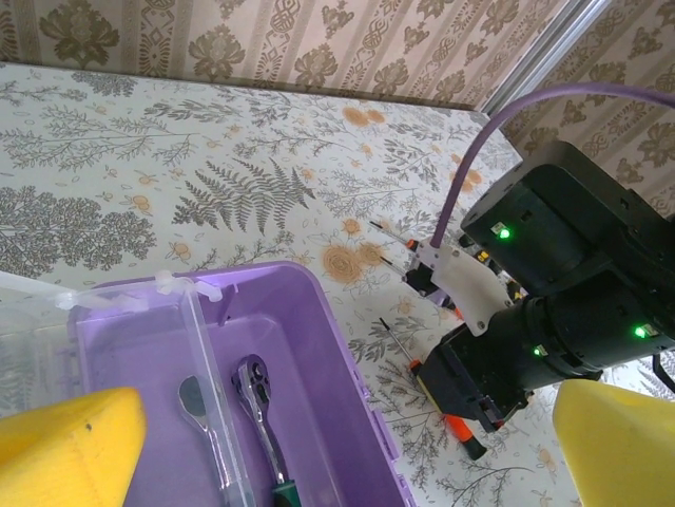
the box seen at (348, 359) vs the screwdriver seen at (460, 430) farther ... The screwdriver.
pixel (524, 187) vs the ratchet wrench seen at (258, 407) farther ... The ratchet wrench seen at (258, 407).
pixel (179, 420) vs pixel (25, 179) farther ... Pixel (25, 179).
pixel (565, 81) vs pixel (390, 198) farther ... Pixel (565, 81).
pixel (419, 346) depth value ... 39.8 centimetres.
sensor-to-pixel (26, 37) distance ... 40.1 centimetres.
